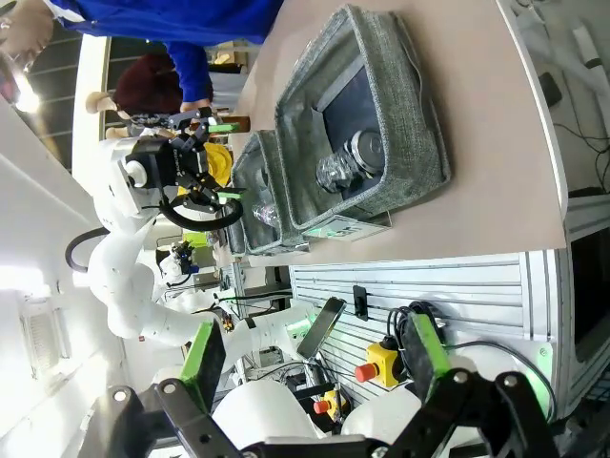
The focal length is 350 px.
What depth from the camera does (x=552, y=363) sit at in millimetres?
343

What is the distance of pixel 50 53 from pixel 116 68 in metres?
1.275

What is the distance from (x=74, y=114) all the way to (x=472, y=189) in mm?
6194

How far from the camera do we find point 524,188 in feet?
0.834

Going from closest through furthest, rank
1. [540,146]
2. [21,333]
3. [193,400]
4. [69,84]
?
[193,400] < [540,146] < [21,333] < [69,84]

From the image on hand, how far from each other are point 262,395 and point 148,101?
216.1 cm

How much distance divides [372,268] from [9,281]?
2.806 metres

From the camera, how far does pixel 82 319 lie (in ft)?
11.818

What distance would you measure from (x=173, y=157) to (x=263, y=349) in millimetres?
830

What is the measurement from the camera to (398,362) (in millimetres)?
664

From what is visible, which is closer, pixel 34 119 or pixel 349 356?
pixel 349 356

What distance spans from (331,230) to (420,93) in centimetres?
24.3

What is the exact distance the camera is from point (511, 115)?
0.825 feet

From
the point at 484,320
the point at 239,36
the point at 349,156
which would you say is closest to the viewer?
the point at 349,156

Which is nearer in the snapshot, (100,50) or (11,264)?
(11,264)

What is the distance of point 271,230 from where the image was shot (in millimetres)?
873

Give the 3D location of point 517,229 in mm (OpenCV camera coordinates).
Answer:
(188, -6, 268)

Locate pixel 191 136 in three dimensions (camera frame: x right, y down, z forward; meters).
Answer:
(-0.162, -0.139, 0.455)

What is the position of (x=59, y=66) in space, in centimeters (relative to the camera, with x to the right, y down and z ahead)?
(-408.6, -281.0, 418.0)

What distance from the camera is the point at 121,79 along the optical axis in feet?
6.158

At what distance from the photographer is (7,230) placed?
208.0 centimetres

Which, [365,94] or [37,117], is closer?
[365,94]

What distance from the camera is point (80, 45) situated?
431.1 centimetres
